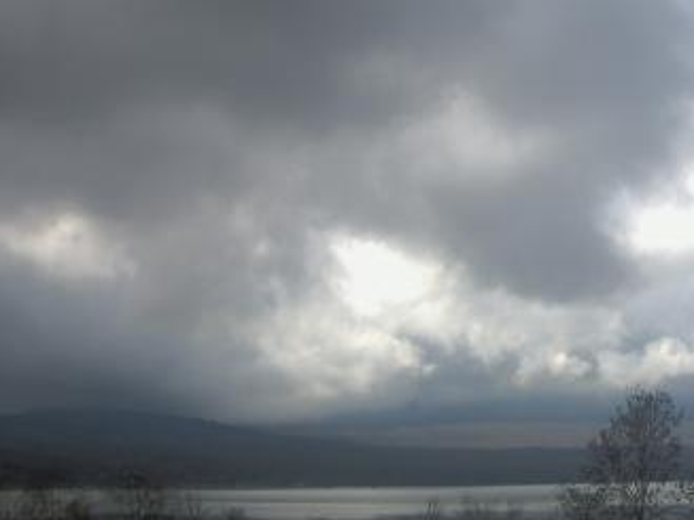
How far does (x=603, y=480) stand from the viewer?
1982 inches

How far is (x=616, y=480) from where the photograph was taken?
50263 mm

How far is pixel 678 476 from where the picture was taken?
2101 inches

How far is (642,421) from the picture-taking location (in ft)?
169

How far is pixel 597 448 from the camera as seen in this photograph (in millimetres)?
52478

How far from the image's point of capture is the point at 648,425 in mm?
51413

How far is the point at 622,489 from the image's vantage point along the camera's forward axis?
49.2 meters
